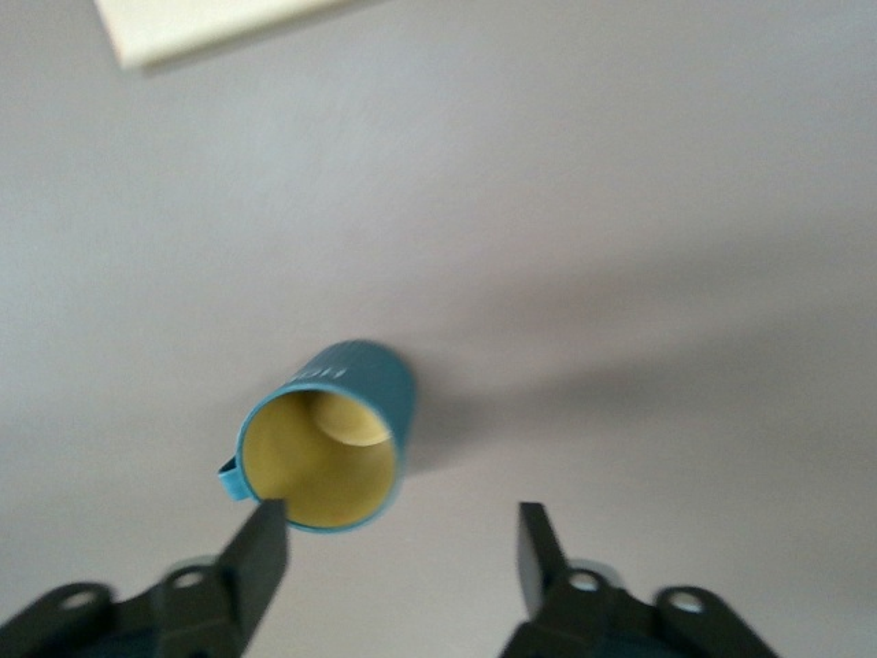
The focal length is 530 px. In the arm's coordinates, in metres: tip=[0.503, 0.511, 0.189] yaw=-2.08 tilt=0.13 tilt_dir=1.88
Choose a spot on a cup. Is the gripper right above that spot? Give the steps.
Cup: at (321, 444)
Where the gripper would land: (447, 362)
Error right in the picture ≈ -0.081 m
Error up in the picture ≈ -0.051 m
Picture right, in the arm's axes = (cos(yaw), sin(yaw)) = (cos(-2.08), sin(-2.08)) = (-0.487, -0.873)
Picture up, in the arm's axes = (-sin(yaw), cos(yaw)) = (0.873, -0.487)
Move = error right · picture right + error up · picture up = -0.081 · (-0.487, -0.873) + (-0.051) · (0.873, -0.487) = (-0.005, 0.096) m
New position = tip + move = (0.503, 0.511) + (-0.005, 0.096) = (0.498, 0.607) m
Distance to move = √((-0.005)² + 0.096²) = 0.096 m
Lined up (within 0.02 m)? 0.096 ≥ 0.02, so no
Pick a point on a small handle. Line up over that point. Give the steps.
Small handle: at (229, 473)
Where the gripper would land: (447, 362)
Error right in the picture ≈ -0.117 m
Error up in the picture ≈ -0.045 m
Picture right, in the arm's axes = (cos(yaw), sin(yaw)) = (cos(-2.08), sin(-2.08)) = (-0.487, -0.873)
Picture up, in the arm's axes = (-sin(yaw), cos(yaw)) = (0.873, -0.487)
Move = error right · picture right + error up · picture up = -0.117 · (-0.487, -0.873) + (-0.045) · (0.873, -0.487) = (0.018, 0.124) m
New position = tip + move = (0.503, 0.511) + (0.018, 0.124) = (0.521, 0.635) m
Distance to move = √(0.018² + 0.124²) = 0.125 m
Lined up already (within 0.02 m)? 0.125 ≥ 0.02, so no
